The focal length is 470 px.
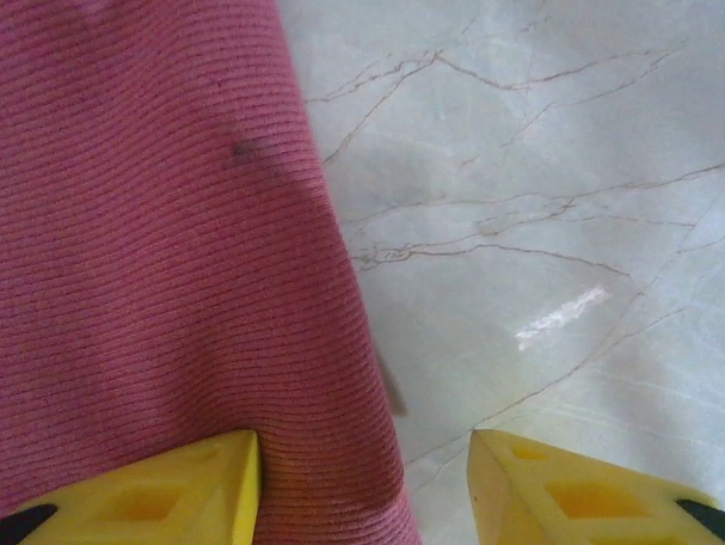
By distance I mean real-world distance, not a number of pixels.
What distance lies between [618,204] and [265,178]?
0.069 m

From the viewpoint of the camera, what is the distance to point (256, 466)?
0.089 m

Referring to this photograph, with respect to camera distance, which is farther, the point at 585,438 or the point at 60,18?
the point at 585,438

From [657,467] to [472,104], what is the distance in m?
0.087

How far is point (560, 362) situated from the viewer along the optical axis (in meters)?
0.097

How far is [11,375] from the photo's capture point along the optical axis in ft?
0.289

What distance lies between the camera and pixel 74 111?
81 millimetres

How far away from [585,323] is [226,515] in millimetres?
76

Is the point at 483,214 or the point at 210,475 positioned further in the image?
the point at 483,214

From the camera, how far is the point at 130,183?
0.268ft

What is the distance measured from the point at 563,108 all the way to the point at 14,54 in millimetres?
98

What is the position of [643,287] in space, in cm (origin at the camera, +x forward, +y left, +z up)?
(9.5, -5.7, -0.3)

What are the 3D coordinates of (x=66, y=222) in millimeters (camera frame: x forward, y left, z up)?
(83, 53, 9)

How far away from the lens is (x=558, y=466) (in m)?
0.073

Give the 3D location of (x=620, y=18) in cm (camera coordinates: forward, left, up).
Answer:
(8.8, -4.9, 4.8)

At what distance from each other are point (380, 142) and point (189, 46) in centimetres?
3.6

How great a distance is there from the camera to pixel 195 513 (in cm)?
6.1

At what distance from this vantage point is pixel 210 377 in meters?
0.086

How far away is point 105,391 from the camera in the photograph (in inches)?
3.46

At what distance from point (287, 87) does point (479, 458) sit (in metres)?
0.075
